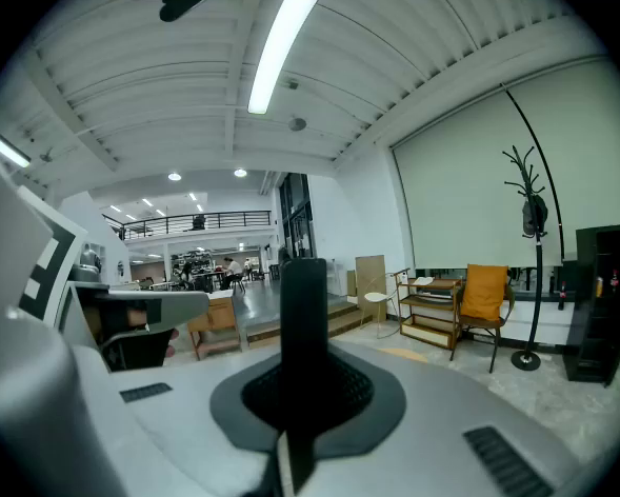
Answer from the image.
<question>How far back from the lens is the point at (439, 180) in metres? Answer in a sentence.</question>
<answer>Measured from the camera, the point at (439, 180) is 1.57 metres away.</answer>
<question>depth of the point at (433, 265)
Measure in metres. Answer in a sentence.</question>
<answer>The camera sees the point at (433, 265) at a depth of 1.73 metres.</answer>
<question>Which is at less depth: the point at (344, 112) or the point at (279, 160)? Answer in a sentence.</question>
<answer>Of the point at (344, 112) and the point at (279, 160), the camera is closer to the point at (344, 112).</answer>
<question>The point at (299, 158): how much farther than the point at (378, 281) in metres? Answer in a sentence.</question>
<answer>In this image, the point at (299, 158) is behind the point at (378, 281) by roughly 0.38 metres.</answer>
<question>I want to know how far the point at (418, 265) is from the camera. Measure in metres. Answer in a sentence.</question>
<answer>The camera is separated from the point at (418, 265) by 1.92 metres.</answer>
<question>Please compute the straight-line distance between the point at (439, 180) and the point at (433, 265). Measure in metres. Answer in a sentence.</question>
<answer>The distance of the point at (439, 180) from the point at (433, 265) is about 1.07 metres.</answer>
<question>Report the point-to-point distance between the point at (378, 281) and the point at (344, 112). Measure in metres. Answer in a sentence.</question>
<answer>The distance from the point at (378, 281) to the point at (344, 112) is 2.49 metres.</answer>
